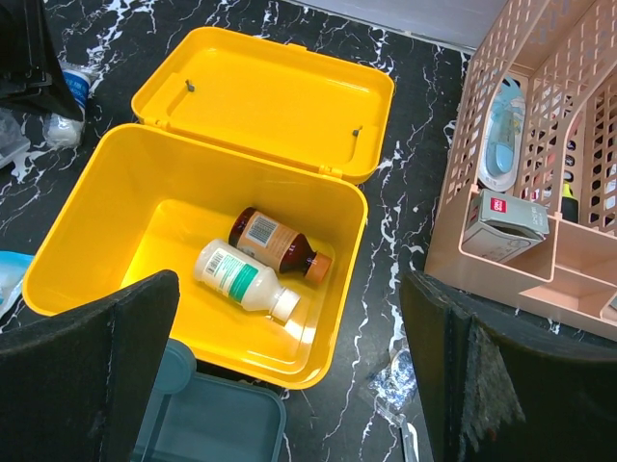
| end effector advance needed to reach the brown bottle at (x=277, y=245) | 136 millimeters. |
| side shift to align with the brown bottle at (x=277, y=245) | Left by 19 millimeters. |
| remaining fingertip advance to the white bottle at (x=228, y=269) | 112 millimeters. |
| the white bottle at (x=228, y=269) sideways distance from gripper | Left by 63 millimeters. |
